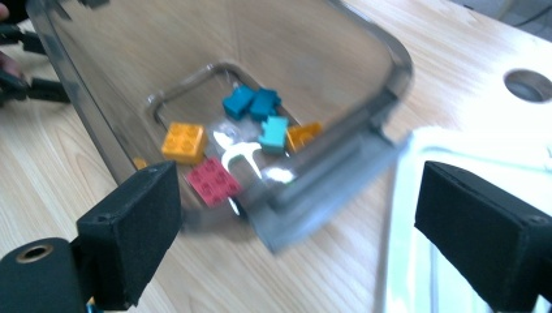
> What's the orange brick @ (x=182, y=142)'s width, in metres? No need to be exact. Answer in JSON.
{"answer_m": 0.04}
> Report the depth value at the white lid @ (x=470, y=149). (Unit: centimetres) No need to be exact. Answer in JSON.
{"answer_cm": 26}
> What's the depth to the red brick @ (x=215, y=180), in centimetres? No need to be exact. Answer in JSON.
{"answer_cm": 25}
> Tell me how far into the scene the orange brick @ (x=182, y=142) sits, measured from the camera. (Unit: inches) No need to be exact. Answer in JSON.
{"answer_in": 10}
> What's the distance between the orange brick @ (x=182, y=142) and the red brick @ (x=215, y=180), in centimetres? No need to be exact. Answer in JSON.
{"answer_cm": 5}
